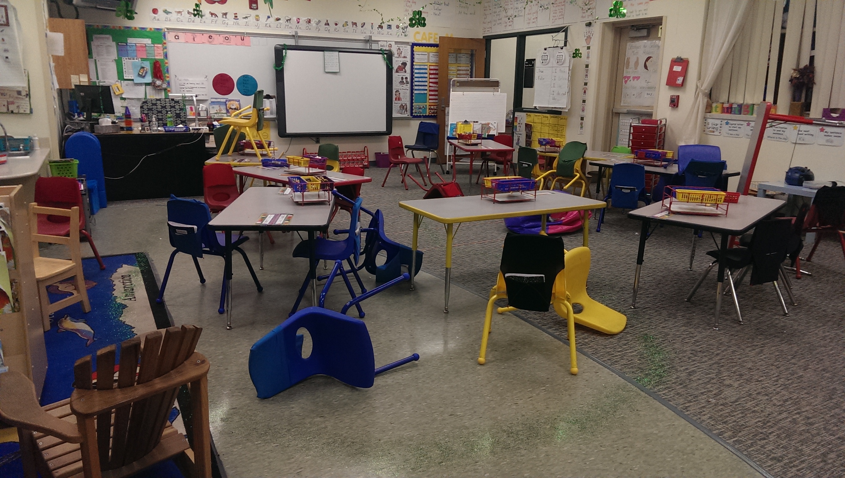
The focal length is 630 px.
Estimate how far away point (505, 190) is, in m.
4.086
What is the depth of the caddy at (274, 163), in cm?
543.7
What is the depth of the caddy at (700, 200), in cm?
361.5
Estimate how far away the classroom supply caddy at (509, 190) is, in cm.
416.1
